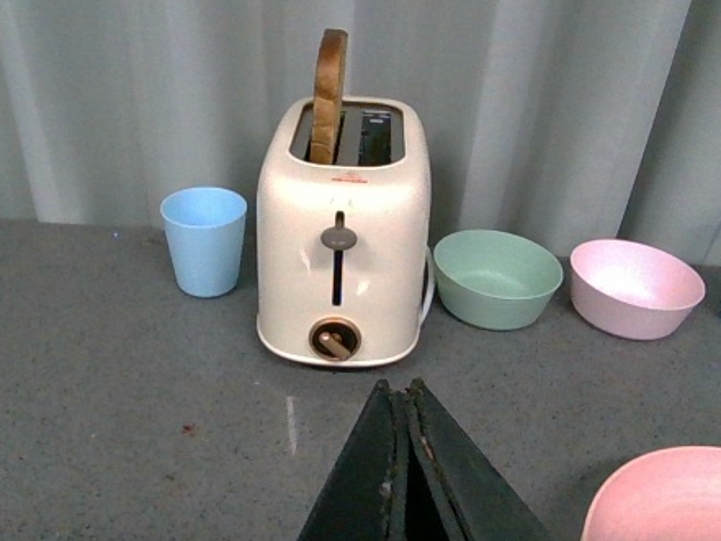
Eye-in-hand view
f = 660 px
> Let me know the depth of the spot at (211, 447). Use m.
0.459 m from the camera.
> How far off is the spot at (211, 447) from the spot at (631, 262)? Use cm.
It's about 44.4 cm.
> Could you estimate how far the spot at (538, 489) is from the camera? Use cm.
The spot at (538, 489) sits about 44.8 cm away.
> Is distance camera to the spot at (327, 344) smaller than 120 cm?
yes
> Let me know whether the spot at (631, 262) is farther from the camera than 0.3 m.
yes
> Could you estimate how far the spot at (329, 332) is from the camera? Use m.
Around 0.496 m.
